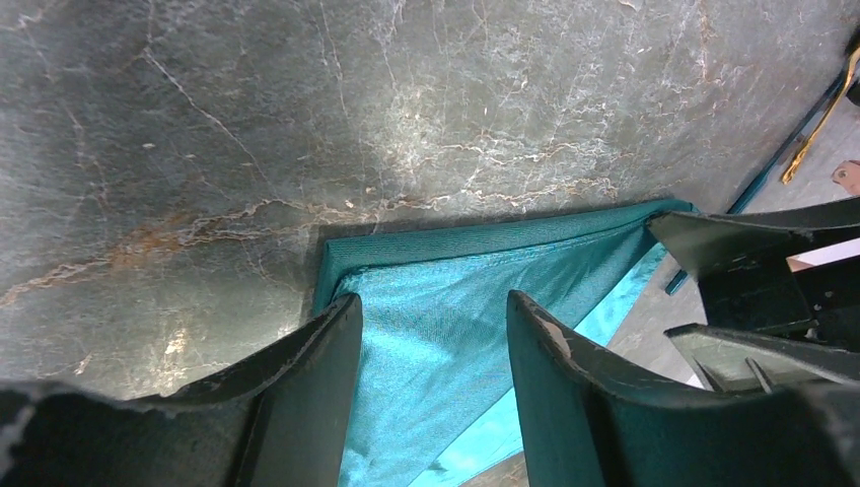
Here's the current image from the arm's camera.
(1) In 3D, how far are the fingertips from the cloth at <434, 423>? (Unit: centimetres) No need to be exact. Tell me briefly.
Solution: Right now, the cloth at <434, 423> is 11 cm from the gripper tips.
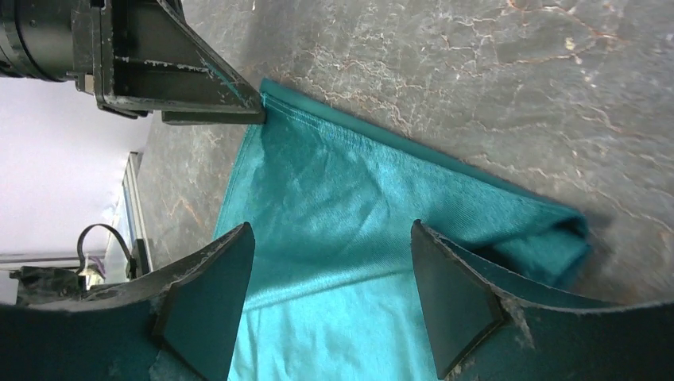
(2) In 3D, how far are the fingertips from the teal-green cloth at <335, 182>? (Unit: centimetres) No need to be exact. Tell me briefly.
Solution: Right now, the teal-green cloth at <335, 182> is 5 cm from the gripper tips.
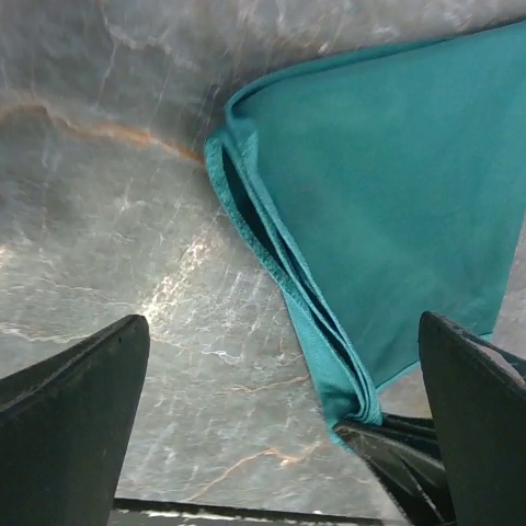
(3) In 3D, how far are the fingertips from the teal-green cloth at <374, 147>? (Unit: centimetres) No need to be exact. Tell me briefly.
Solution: Right now, the teal-green cloth at <374, 147> is 11 cm from the gripper tips.
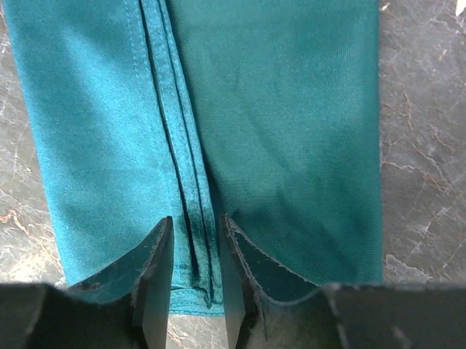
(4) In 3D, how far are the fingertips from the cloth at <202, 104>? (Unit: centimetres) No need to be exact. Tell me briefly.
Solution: Right now, the cloth at <202, 104> is 5 cm from the gripper tips.
